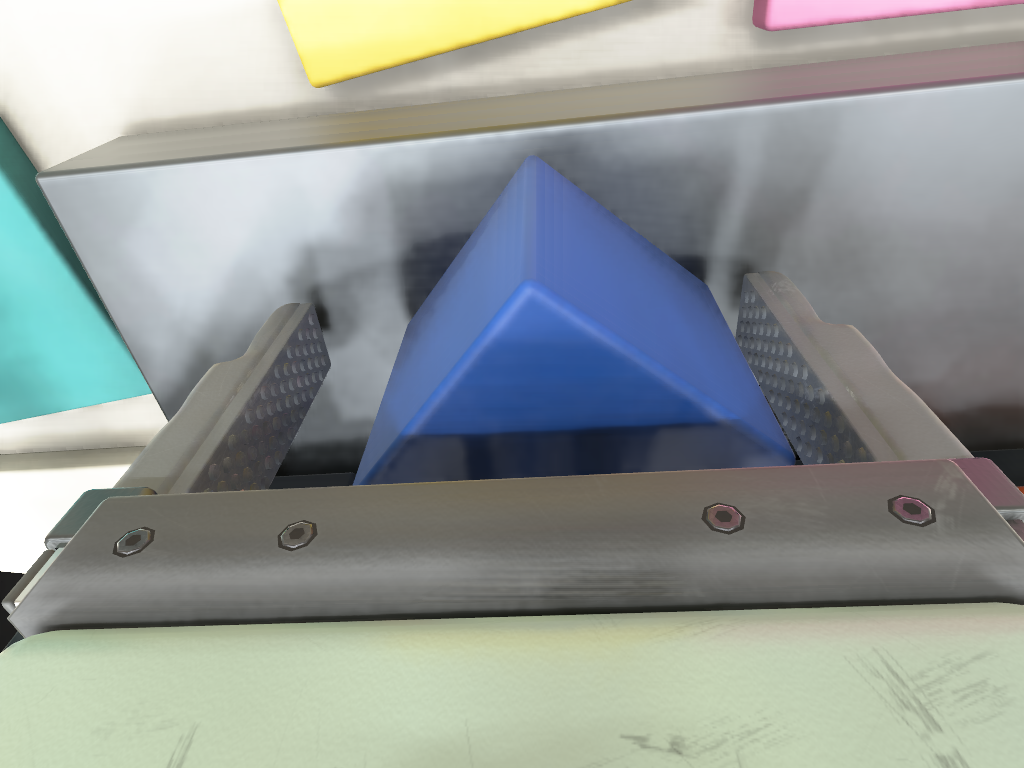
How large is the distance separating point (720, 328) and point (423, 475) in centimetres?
7.5

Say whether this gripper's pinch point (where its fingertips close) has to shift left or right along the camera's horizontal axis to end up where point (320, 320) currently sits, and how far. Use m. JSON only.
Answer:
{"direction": "left", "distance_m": 0.058}

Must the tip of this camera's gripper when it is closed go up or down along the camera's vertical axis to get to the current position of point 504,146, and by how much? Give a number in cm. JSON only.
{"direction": "up", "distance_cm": 3.9}

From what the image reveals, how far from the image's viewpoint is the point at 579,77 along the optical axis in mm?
171

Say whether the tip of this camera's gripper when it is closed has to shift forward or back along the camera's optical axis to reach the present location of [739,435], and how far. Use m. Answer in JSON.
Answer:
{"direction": "back", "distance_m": 0.060}

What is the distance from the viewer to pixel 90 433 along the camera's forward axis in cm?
25.5

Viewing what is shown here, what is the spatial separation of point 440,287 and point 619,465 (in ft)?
0.233

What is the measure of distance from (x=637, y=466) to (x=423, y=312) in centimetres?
7.5

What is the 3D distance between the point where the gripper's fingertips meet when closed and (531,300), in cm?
7.4

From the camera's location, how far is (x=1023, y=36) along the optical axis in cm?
16.2

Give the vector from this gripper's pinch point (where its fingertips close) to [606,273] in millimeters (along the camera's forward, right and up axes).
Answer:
(-50, 14, 4)

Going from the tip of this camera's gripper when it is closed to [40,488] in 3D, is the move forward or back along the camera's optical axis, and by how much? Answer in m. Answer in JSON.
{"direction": "forward", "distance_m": 0.092}

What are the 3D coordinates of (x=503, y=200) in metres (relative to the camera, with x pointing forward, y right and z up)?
(0.140, -0.002, 0.042)

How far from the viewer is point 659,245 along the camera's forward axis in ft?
0.516

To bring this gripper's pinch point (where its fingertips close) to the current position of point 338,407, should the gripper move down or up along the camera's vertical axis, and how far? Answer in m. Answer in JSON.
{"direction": "down", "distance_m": 0.024}

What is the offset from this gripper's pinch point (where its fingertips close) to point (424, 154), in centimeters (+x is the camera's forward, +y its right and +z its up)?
(-1.7, -2.5, 3.8)

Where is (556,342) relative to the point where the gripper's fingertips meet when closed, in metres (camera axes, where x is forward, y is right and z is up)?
(-0.070, 0.003, -0.010)

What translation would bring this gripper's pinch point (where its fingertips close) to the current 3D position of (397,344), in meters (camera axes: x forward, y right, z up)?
(0.014, -0.037, -0.005)

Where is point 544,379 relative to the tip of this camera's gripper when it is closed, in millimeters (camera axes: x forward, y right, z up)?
(-65, 1, -16)

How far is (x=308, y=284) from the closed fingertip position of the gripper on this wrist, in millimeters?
61
